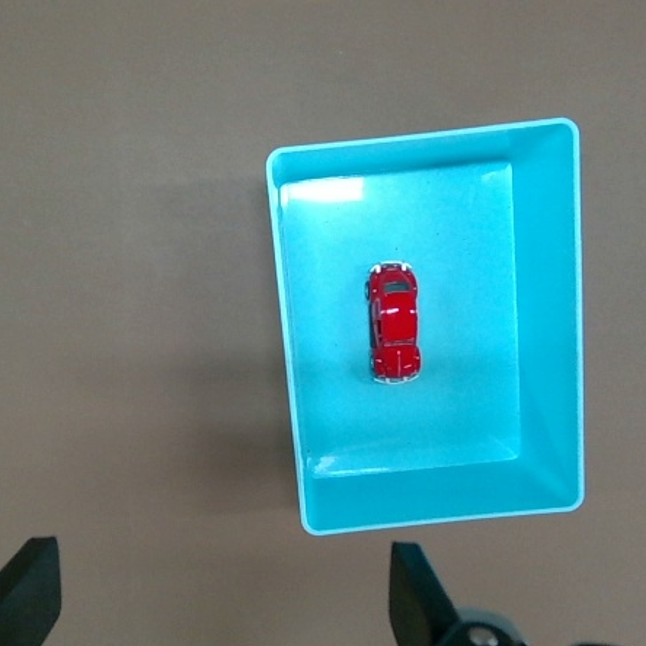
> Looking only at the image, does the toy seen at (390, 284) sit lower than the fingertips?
No.
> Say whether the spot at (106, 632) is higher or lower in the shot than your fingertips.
The spot at (106, 632) is lower in the shot.
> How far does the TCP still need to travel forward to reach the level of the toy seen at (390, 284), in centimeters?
36.0 cm in the pointing direction.
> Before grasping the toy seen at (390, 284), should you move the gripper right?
yes
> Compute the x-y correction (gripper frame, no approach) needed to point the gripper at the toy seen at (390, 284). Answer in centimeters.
You'd move 12.7 cm to the right and 8.0 cm up.
